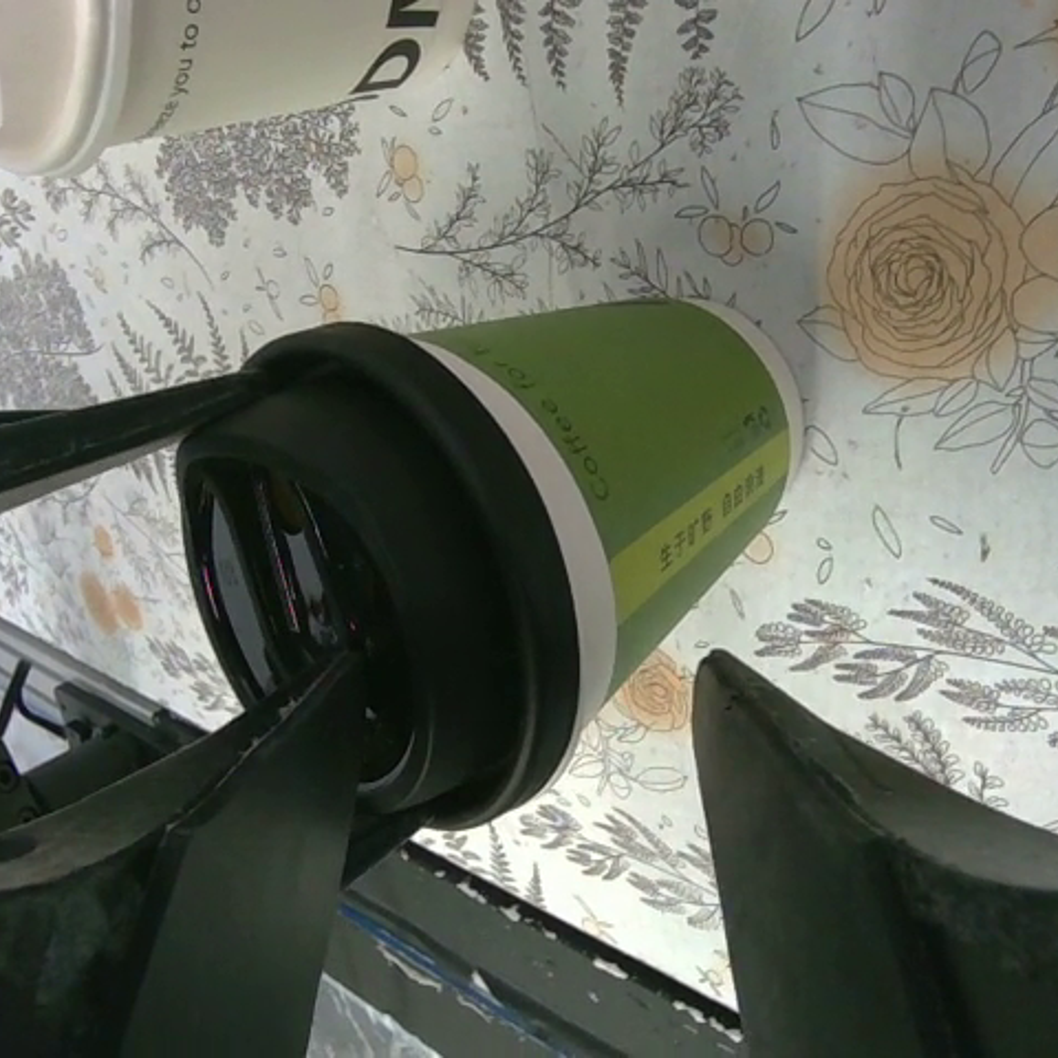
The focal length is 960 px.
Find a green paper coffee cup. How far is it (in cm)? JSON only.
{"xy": [558, 483], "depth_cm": 14.2}
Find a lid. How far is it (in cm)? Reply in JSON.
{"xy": [5, 65], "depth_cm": 16.5}
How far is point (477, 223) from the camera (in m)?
0.268
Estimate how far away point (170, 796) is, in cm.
8.8
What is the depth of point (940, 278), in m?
0.193
